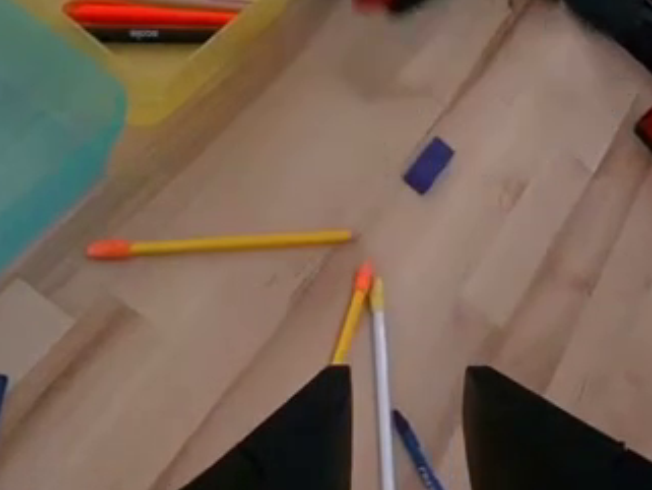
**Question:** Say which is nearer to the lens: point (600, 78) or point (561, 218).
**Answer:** Point (561, 218).

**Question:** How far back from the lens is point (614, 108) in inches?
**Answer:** Roughly 24.4 inches.

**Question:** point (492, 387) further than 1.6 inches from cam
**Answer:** Yep.

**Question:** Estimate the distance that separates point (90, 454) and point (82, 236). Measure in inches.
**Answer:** Roughly 5.1 inches.

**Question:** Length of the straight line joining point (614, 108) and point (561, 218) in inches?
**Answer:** Roughly 6.0 inches.

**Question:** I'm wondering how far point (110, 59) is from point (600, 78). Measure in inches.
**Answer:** Roughly 18.2 inches.

